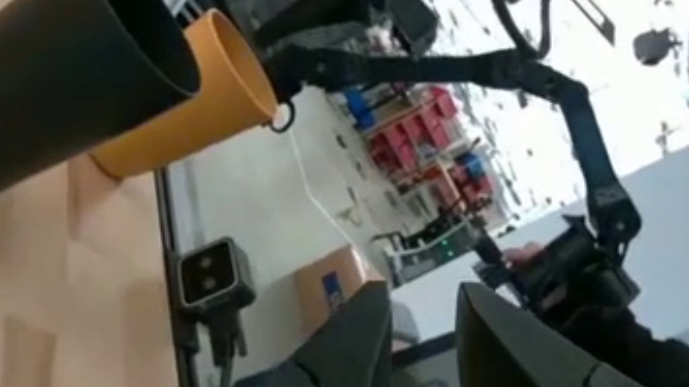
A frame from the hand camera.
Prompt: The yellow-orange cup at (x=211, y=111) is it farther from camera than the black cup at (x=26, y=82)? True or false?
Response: True

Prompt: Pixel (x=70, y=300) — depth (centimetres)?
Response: 35.6 cm

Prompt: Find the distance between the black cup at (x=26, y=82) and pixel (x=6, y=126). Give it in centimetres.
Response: 2.4 cm

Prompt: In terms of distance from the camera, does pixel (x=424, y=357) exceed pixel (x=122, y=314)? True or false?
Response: True

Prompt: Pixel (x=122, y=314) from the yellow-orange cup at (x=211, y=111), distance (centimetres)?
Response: 14.4 cm

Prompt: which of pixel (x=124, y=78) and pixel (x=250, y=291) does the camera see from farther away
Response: Pixel (x=250, y=291)

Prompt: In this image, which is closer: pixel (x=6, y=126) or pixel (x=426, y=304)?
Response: Pixel (x=6, y=126)

